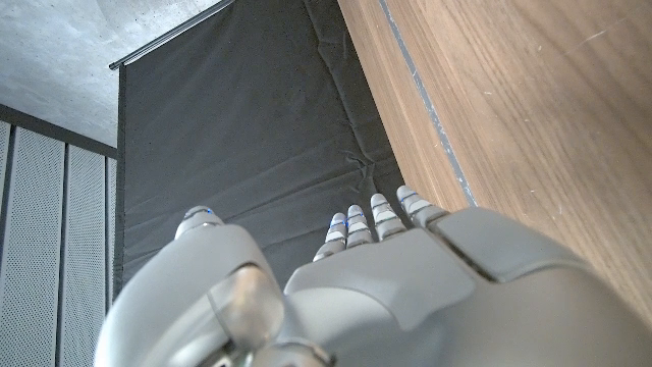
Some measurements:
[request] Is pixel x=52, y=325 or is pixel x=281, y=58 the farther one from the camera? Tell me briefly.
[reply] Pixel x=52, y=325 is further away.
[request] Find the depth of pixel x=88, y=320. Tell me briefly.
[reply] Its depth is about 107.0 centimetres.
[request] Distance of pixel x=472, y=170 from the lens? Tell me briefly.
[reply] Close to 24.9 centimetres.
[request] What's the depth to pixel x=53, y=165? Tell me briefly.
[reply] Approximately 111.1 centimetres.
